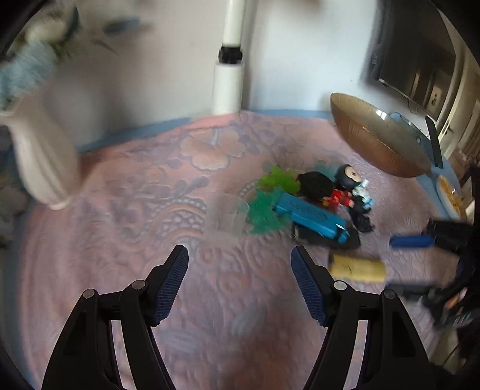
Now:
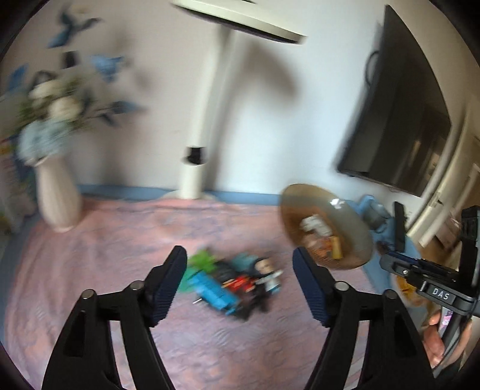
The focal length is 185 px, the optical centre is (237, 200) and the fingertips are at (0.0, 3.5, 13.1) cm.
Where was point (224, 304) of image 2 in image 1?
[332, 229]
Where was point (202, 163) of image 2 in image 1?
[240, 64]
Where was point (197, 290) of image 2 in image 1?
[293, 218]
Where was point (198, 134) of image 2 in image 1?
[233, 28]
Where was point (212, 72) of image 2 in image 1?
out of view
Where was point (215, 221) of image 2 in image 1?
[271, 133]
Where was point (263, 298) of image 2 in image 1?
[361, 214]
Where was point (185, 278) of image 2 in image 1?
[270, 208]
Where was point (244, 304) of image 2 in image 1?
[349, 224]
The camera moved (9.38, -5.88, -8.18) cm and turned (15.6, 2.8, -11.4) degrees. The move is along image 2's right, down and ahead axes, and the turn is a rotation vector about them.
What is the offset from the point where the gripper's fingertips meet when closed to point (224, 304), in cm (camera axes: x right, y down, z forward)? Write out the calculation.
Match in image 1: (332, 229)
Lens distortion: too large to triangulate
Estimated depth ~ 23.2 cm
Right of the camera ~ -1.8 cm
Down from the camera ~ 14.7 cm
From the fingertips = (right, down, depth) - fingertips = (-1.8, 14.7, 23.2) - (0.0, 3.5, 13.1) = (-1.8, 11.2, 10.1) cm
Between the fingers? no
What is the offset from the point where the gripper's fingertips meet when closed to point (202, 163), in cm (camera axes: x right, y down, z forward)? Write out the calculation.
Match in image 1: (240, 64)
Lens distortion: too large to triangulate
Estimated depth ~ 34.7 cm
Right of the camera ~ -6.8 cm
Down from the camera ~ -7.2 cm
From the fingertips = (right, down, depth) - fingertips = (-6.8, -7.2, 34.7) - (0.0, 3.5, 13.1) = (-6.8, -10.7, 21.6) cm
Between the fingers? no
